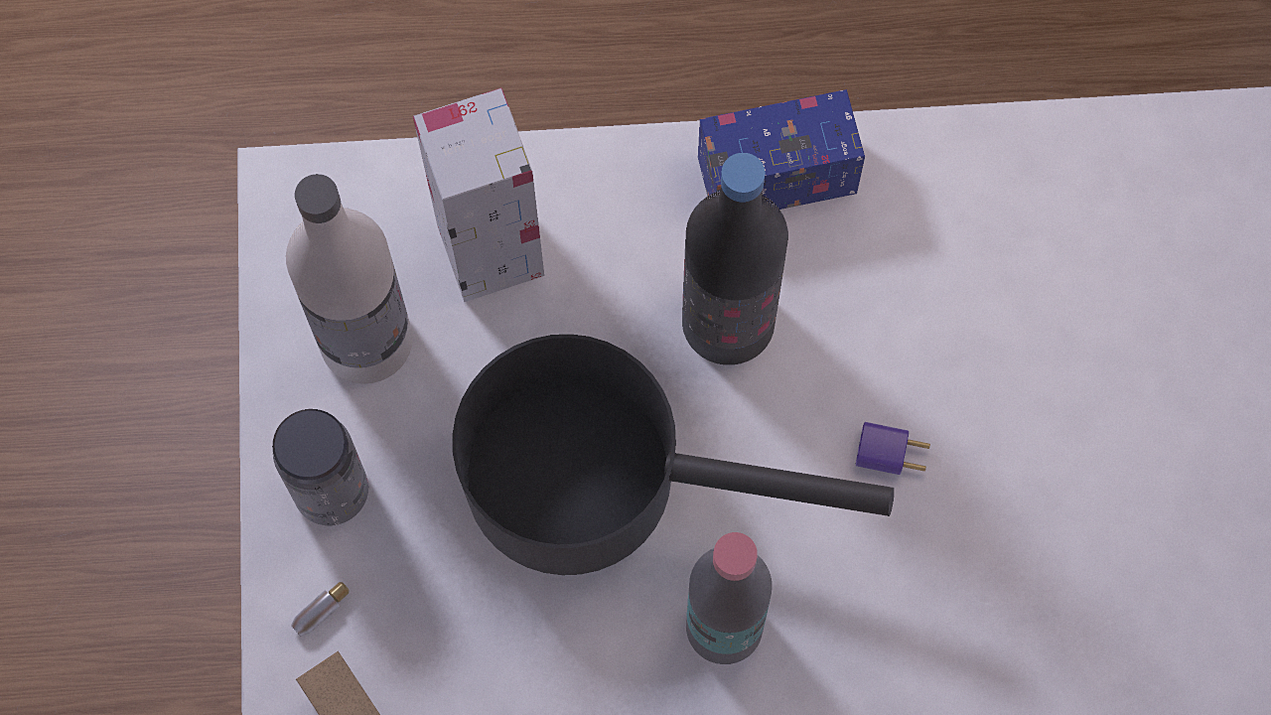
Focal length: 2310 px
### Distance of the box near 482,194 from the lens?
The box near 482,194 sits about 1.70 meters away.

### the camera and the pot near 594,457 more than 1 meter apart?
Yes.

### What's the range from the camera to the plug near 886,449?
That's 1.83 meters.

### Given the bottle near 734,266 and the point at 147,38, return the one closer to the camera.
Closer: the bottle near 734,266

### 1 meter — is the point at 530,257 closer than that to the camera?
No.

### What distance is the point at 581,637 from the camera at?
The camera is 1.80 meters from the point at 581,637.

